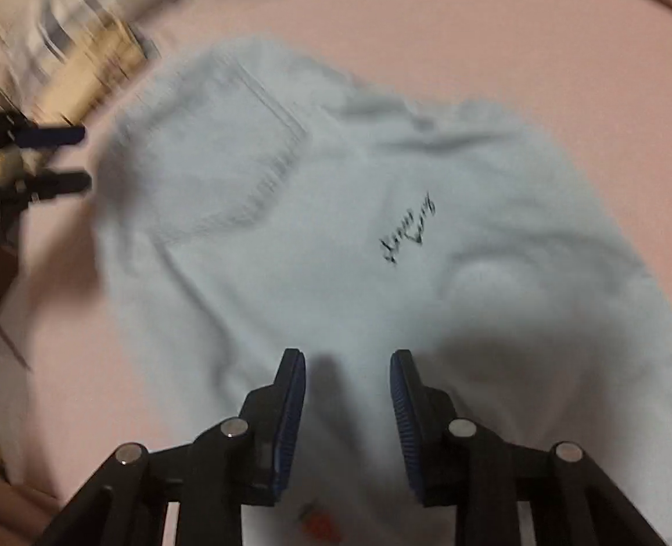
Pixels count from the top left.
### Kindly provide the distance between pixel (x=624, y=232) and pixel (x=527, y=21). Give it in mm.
233 mm

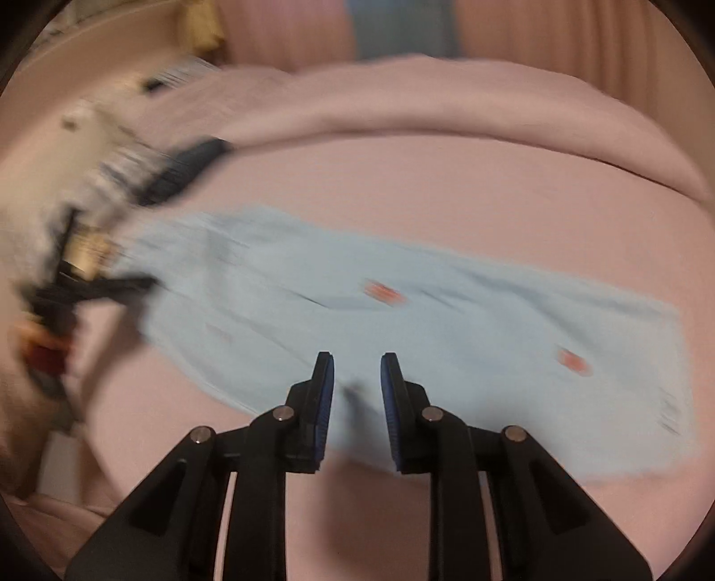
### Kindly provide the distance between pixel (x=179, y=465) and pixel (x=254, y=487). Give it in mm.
26 mm

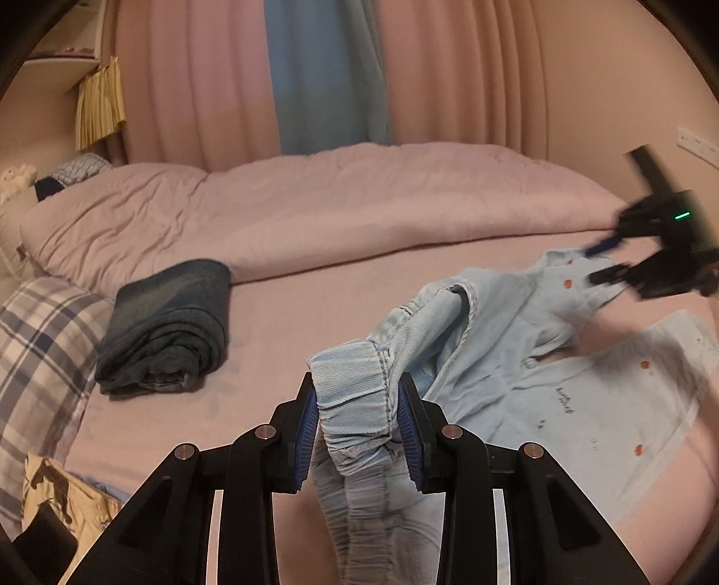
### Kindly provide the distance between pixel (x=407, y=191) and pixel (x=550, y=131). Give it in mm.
1440 mm

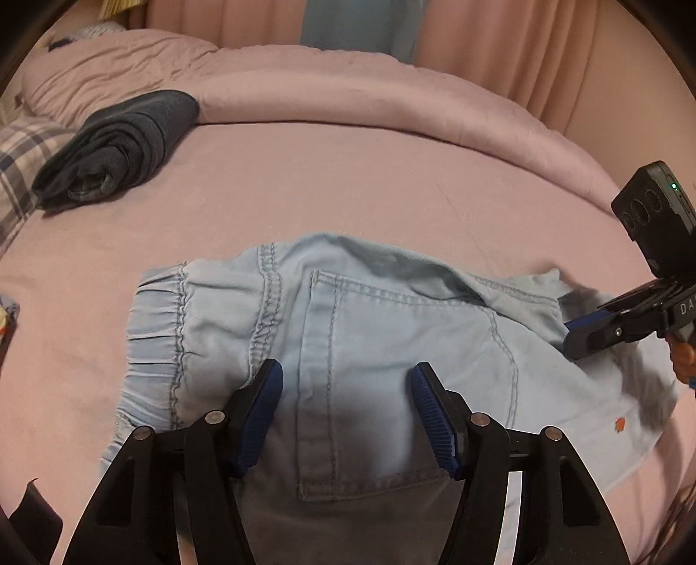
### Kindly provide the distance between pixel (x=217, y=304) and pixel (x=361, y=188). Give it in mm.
162 mm

